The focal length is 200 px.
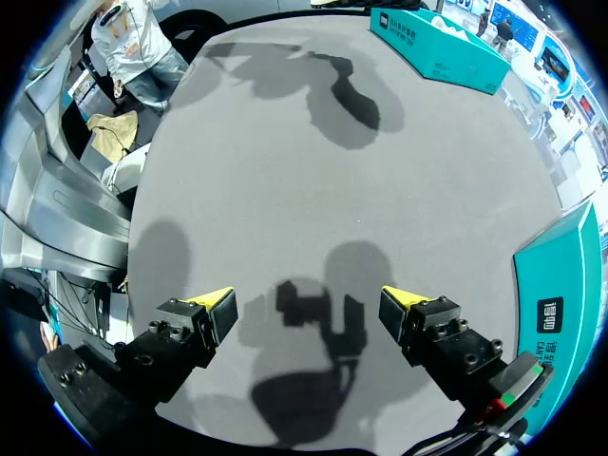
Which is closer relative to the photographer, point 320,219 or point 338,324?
point 338,324

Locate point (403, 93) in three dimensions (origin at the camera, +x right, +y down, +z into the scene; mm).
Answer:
(182, -240, 300)

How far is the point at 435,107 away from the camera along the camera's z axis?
0.286 meters

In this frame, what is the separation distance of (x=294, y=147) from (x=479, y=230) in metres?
0.290

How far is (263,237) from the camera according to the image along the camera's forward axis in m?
0.228

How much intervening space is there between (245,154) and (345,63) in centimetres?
31.6

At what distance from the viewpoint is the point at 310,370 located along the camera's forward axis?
173mm

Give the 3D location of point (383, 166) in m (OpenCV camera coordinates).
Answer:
(0.099, -0.069, 0.248)

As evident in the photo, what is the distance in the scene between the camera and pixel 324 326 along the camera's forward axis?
0.191 m

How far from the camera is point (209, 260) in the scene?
0.223 m

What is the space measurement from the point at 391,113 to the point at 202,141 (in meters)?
0.321

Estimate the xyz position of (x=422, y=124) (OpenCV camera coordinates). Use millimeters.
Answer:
(190, -157, 271)

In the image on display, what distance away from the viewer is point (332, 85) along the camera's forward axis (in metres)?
0.313

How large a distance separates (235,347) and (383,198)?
251 mm

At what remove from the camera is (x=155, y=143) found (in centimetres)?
30.7

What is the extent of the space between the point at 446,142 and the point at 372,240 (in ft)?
0.722

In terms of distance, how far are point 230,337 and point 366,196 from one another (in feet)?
0.767

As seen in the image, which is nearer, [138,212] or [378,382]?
[378,382]

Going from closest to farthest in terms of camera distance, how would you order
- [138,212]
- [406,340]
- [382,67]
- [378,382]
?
[406,340] → [378,382] → [138,212] → [382,67]

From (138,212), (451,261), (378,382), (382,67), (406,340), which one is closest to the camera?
(406,340)

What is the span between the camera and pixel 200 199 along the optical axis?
0.826 feet

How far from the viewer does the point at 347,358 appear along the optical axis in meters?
0.176

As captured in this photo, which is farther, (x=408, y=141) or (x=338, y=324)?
(x=408, y=141)
